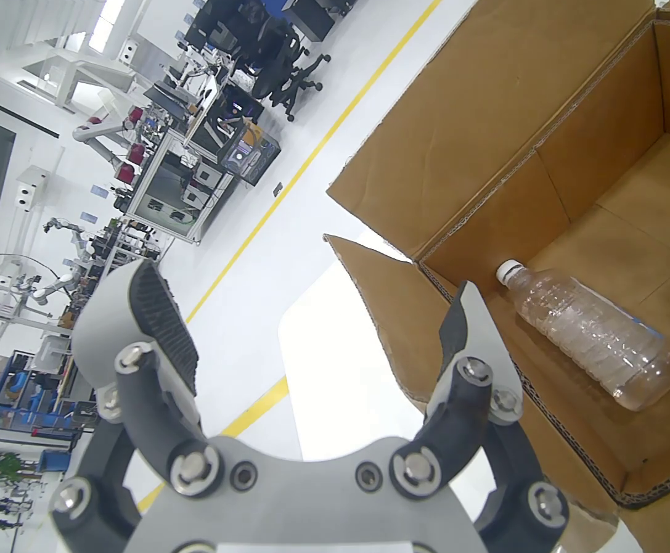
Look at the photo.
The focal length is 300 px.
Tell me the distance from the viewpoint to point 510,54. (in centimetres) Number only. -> 24.3
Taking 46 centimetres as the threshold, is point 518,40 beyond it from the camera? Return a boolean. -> false
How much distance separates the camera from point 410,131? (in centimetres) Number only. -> 26.6
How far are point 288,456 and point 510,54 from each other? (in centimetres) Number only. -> 155.1
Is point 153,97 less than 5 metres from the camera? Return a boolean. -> true
